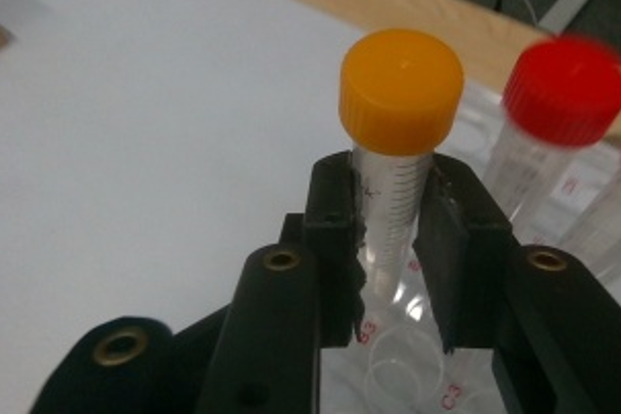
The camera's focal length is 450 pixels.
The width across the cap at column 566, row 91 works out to 2 centimeters.
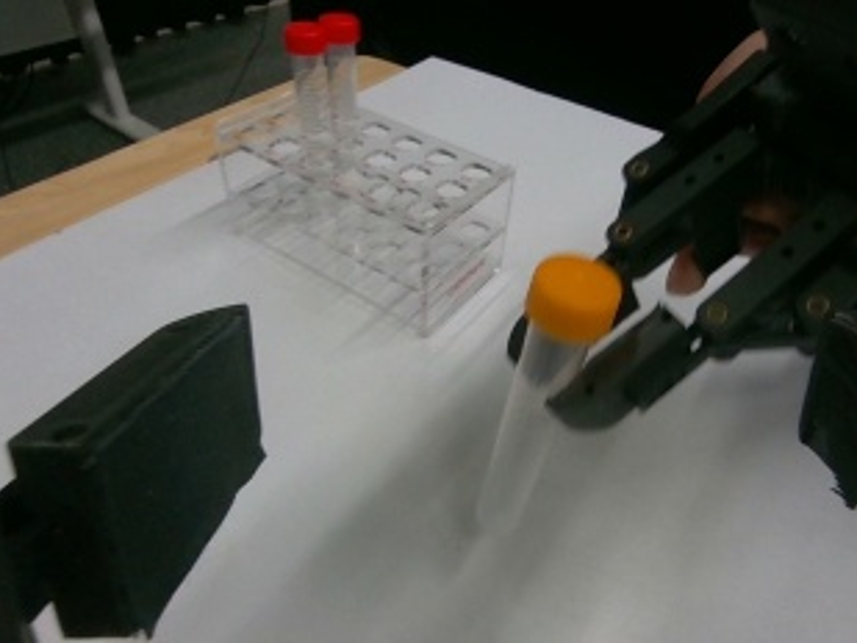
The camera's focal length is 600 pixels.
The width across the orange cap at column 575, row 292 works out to 2 centimeters.
